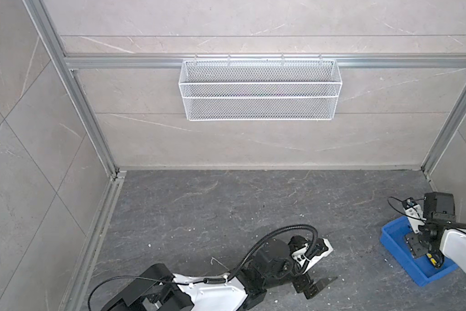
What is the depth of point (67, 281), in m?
1.00
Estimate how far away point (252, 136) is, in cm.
116.4
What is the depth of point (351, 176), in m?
1.22
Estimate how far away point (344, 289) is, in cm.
93.6
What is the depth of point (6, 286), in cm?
75.4
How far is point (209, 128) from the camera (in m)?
1.14
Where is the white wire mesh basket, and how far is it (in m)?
(206, 95), 0.959 m
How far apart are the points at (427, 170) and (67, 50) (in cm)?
127.0
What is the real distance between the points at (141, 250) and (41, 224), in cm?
27.5
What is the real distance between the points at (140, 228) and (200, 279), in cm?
59.3
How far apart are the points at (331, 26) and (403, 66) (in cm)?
25.6
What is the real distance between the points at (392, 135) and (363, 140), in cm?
10.1
